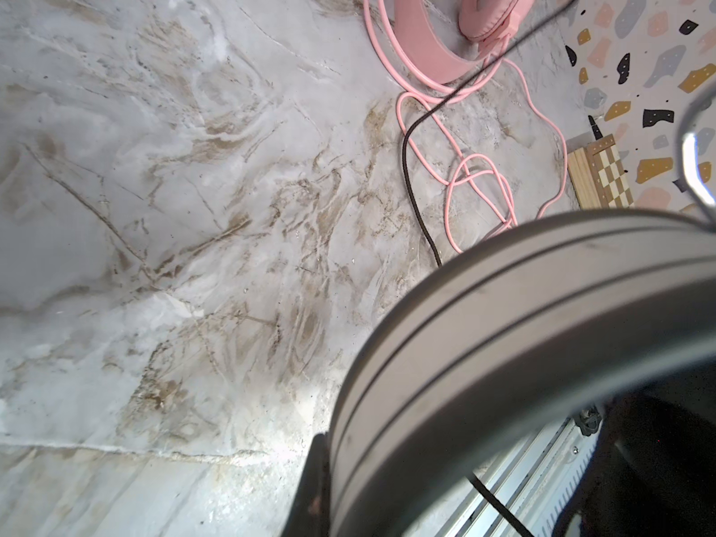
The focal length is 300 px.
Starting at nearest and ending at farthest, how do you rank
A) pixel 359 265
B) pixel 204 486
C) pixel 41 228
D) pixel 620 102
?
1. pixel 41 228
2. pixel 204 486
3. pixel 359 265
4. pixel 620 102

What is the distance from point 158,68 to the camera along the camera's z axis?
228 millimetres

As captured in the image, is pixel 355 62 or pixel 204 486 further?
pixel 355 62

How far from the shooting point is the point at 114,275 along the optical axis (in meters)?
0.20

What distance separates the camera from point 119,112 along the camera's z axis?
211 millimetres

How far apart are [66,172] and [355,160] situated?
0.23 m

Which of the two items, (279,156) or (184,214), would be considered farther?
(279,156)

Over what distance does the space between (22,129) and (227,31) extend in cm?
16.4

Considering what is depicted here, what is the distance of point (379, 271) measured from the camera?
0.30 meters

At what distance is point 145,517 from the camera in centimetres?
18.3

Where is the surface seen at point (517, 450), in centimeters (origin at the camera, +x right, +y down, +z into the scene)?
(19.5, 20.9, 36.9)

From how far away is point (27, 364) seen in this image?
16.7cm

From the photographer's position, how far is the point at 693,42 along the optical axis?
52.5 centimetres

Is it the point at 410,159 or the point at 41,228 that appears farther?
the point at 410,159

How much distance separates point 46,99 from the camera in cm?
19.1

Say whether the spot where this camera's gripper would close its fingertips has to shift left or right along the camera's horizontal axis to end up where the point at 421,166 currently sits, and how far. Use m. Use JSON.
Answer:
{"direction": "right", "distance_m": 0.077}

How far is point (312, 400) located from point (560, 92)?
63.1cm

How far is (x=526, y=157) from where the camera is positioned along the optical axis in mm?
471

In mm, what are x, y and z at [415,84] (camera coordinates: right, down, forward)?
(67, -203, 372)

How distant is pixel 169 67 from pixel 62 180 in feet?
0.36

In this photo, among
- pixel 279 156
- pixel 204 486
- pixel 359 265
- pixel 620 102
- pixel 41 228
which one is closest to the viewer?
pixel 41 228

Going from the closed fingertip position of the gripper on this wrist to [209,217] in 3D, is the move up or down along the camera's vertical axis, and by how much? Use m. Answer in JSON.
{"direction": "up", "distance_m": 0.092}

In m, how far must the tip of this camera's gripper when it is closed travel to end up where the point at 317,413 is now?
0.17

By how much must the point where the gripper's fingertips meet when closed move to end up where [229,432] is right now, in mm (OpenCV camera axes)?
(-91, 59, 124)

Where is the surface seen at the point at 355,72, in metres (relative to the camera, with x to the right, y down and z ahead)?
(-0.003, -0.192, 0.327)

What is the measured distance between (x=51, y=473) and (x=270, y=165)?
0.796ft

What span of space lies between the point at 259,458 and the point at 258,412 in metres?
0.03
